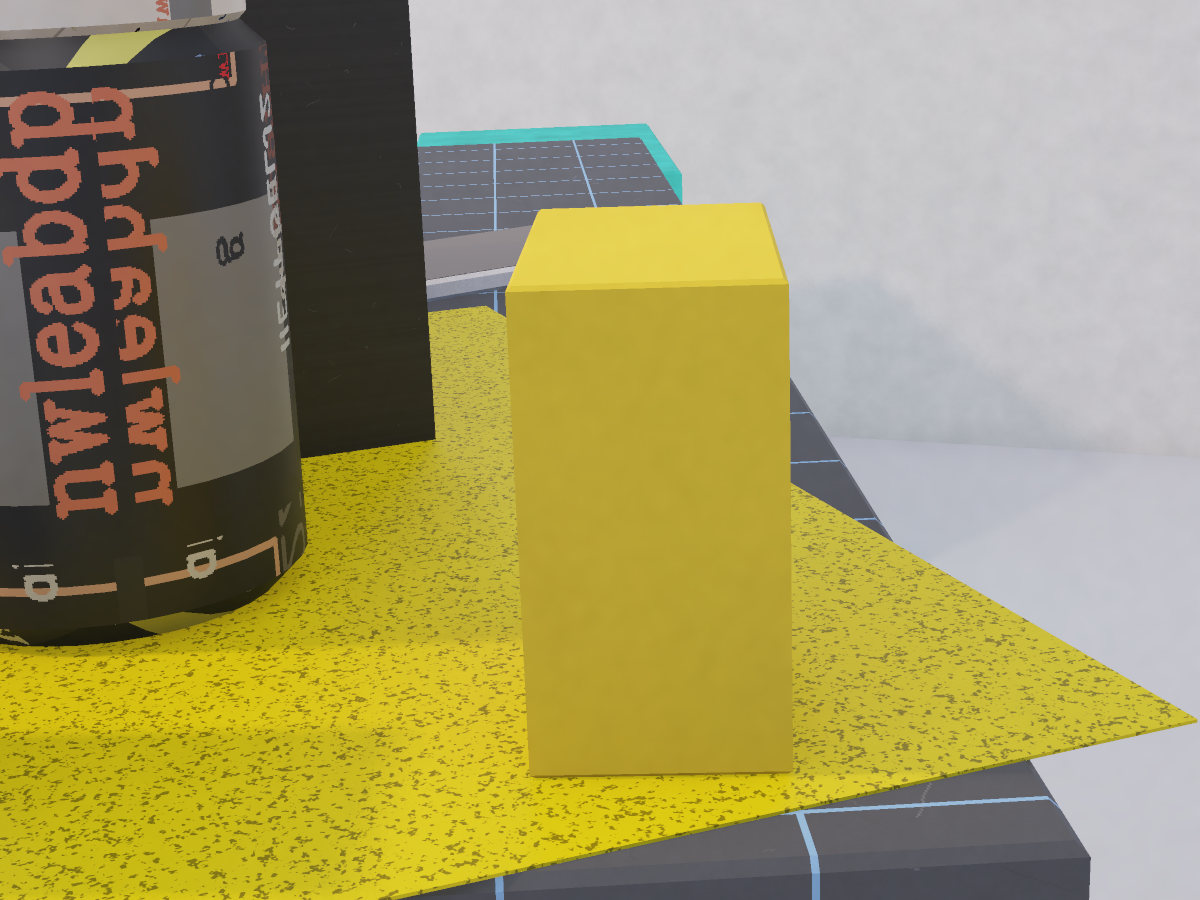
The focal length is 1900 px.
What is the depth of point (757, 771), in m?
0.316
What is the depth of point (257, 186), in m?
0.384
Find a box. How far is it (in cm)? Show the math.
Pixel: (653, 490)
Opposite edges: (515, 493), (790, 487)
Size in pixels = sqrt((790 - 515)**2 + (493 - 487)**2) = 275 px
Real size ~ 4.4 cm
Depth = focal length * real size / size in pixels = 1900 * 4.4 / 275 = 30.4 cm
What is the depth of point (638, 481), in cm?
30.3
